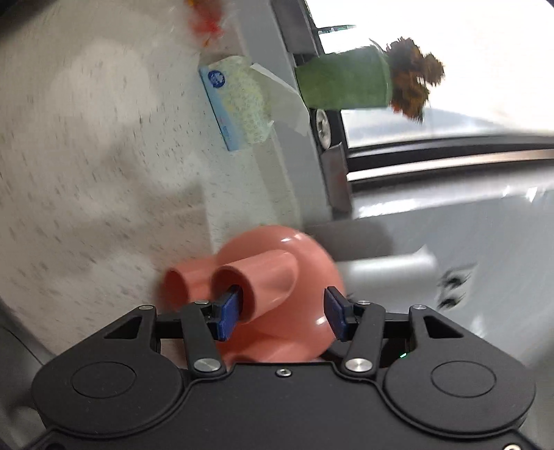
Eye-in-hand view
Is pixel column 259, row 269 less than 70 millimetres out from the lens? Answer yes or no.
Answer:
No.
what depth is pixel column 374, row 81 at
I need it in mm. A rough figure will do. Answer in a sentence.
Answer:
The depth is 357 millimetres.
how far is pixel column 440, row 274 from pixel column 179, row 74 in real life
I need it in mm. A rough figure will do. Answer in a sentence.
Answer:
That's roughly 664 millimetres.
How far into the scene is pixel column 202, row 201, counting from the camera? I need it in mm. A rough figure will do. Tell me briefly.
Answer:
267 millimetres, roughly.
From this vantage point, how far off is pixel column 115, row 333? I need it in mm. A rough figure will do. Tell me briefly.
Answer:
Close to 69 millimetres.
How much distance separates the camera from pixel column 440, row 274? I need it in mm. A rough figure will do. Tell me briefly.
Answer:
About 553 millimetres from the camera.
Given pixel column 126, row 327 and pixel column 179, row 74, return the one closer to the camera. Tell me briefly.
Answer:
Pixel column 126, row 327, by the look of it.
